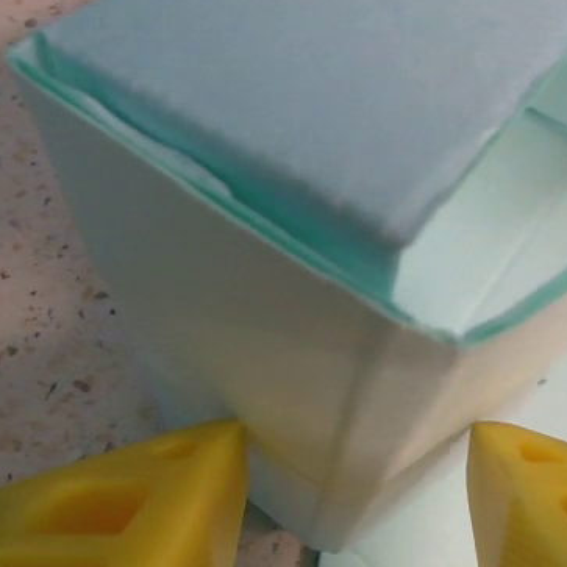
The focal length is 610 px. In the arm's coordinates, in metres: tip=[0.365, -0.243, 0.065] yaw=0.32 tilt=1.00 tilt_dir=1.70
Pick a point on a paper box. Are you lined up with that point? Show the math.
Paper box: at (316, 128)
Spot straight below the gripper: (358, 452)
Gap right in the picture ≈ -0.018 m
Gap up in the picture ≈ 0.019 m
Picture right, in the arm's axes = (cos(yaw), sin(yaw)) = (cos(0.32), sin(0.32)) = (0.949, 0.315)
Picture up, in the arm's axes = (-sin(yaw), cos(yaw)) = (-0.315, 0.949)
Move = gap right · picture right + gap up · picture up = -0.018 · (0.949, 0.315) + 0.019 · (-0.315, 0.949) = (-0.023, 0.012) m
New position = tip + move = (0.365, -0.243) + (-0.023, 0.012) = (0.342, -0.231) m
Length of the move = √((-0.023)² + 0.012²) = 0.026 m
Lined up (within 0.02 m)? 0.026 ≥ 0.02, so no
